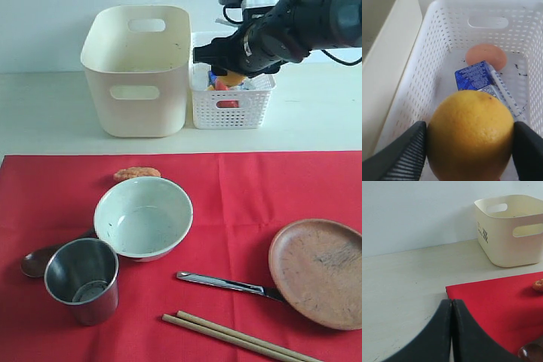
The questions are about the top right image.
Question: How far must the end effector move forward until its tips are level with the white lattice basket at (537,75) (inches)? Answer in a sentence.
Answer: Depth-wise, along the approach, the white lattice basket at (537,75) lies in front of the fingers by 4.3 inches.

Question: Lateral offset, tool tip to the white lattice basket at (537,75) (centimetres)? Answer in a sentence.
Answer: The arm's lateral step to align the jaws with the white lattice basket at (537,75) is 8.1 centimetres to the right.

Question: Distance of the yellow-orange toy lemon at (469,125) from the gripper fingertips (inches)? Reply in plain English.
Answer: Straight-line range from the fingertips to the yellow-orange toy lemon at (469,125): 1.1 inches.

